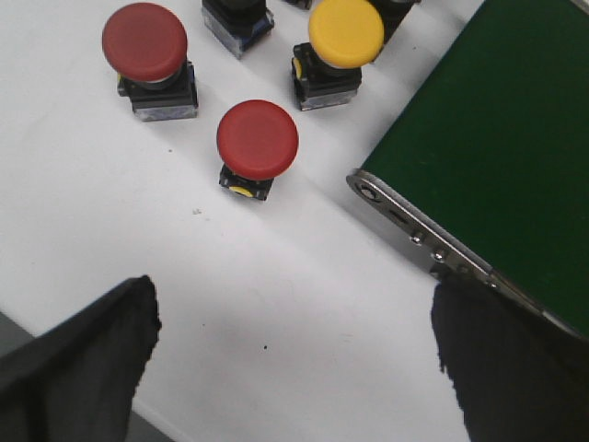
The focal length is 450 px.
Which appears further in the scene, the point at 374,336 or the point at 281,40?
the point at 281,40

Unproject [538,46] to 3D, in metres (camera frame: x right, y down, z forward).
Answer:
(0.131, -0.084, 0.246)

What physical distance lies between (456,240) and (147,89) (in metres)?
0.18

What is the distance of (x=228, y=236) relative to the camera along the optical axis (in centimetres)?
27.6

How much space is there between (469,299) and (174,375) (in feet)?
0.69

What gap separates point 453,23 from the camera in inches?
12.52

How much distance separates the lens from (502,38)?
0.24 meters

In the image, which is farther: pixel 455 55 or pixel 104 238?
pixel 104 238

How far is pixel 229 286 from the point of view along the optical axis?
272mm

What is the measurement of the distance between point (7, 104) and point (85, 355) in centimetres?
24.8

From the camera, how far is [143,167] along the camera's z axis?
27.5 cm

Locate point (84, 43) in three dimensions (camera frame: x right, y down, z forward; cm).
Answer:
(-13.0, -9.8, 28.2)

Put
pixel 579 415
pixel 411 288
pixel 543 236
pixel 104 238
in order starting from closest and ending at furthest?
pixel 579 415
pixel 543 236
pixel 104 238
pixel 411 288

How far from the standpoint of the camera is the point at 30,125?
0.884 ft

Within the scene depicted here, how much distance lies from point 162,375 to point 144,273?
0.190 feet

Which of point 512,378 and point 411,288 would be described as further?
point 411,288

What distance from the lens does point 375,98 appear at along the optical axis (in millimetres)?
303

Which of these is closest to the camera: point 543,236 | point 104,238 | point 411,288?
point 543,236

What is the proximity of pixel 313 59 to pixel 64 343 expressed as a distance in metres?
0.20

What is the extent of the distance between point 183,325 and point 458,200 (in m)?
0.17

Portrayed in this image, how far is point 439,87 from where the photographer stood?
9.30 inches

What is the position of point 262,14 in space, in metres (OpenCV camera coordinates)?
(-0.019, -0.109, 0.265)

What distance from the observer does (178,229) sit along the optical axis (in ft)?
0.89
